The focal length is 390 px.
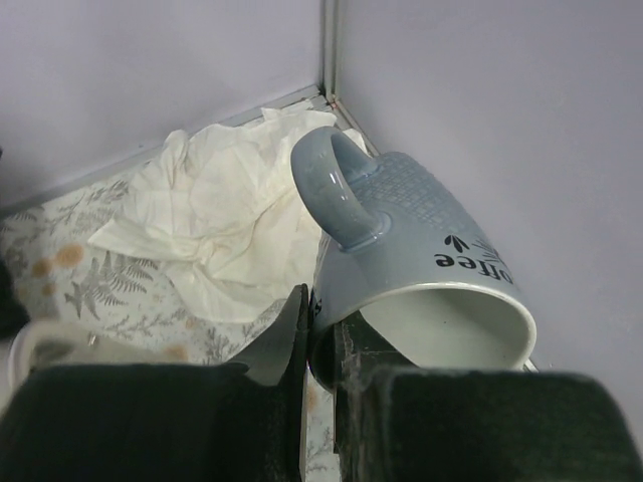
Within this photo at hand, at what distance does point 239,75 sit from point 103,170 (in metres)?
0.280

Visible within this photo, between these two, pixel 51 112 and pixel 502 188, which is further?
pixel 51 112

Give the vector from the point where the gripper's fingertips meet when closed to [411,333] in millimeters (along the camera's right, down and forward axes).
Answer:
(36, 18, 11)

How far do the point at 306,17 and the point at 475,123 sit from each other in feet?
1.148

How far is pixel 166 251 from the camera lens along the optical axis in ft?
1.822

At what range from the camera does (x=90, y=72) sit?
53.3 centimetres

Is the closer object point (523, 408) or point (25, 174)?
point (523, 408)

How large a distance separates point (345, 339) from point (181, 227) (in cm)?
48.9

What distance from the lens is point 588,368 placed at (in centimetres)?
47.7

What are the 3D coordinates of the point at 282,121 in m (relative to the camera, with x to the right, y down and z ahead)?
(-0.073, -0.216, 0.682)

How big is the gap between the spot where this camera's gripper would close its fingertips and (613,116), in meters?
0.312

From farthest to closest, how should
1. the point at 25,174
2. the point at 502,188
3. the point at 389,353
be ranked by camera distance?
the point at 25,174, the point at 502,188, the point at 389,353

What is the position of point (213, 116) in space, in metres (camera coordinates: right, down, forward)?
(-0.201, -0.232, 0.705)

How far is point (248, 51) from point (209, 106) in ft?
0.388

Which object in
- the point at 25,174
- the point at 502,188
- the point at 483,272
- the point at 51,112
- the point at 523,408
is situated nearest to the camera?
the point at 523,408

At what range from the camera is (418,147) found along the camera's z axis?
59.8 cm

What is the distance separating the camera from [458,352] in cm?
15.2

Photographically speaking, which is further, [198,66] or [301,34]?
[301,34]

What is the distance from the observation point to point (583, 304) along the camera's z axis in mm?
437

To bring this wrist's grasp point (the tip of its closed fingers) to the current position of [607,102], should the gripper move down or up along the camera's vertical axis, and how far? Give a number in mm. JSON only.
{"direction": "up", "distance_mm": 134}

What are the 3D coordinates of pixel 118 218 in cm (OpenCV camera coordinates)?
(-31.9, -4.2, 60.3)

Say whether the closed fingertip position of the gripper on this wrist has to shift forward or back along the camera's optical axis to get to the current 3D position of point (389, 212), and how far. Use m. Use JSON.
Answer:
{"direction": "back", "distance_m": 0.018}

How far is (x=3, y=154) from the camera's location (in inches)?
22.32

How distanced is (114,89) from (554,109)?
0.571 metres

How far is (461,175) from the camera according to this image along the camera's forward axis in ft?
1.748

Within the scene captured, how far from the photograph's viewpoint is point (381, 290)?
0.350 ft

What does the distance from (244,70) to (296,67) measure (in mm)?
101
